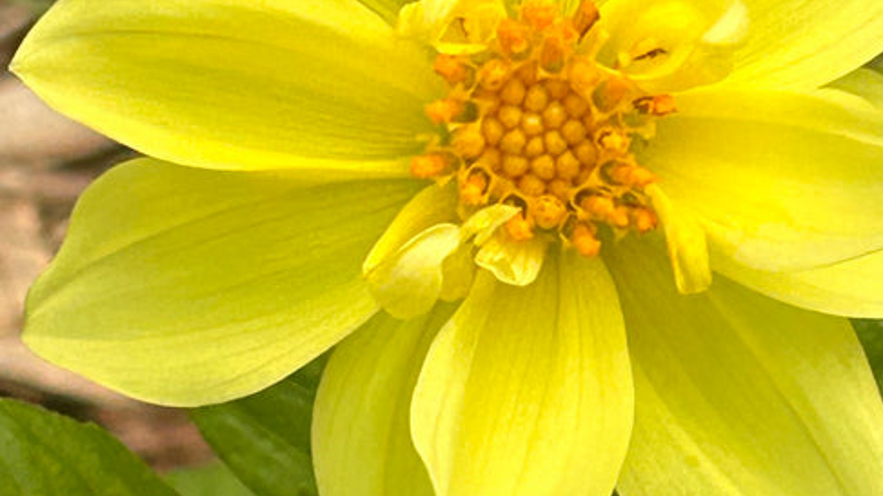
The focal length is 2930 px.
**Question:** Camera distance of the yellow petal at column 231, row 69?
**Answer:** 9.1 inches

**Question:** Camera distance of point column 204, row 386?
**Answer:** 9.0 inches

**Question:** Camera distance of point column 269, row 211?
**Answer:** 9.2 inches

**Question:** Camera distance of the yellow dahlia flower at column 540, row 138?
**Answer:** 9.3 inches

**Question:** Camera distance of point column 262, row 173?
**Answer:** 9.1 inches

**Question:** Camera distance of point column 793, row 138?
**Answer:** 8.9 inches

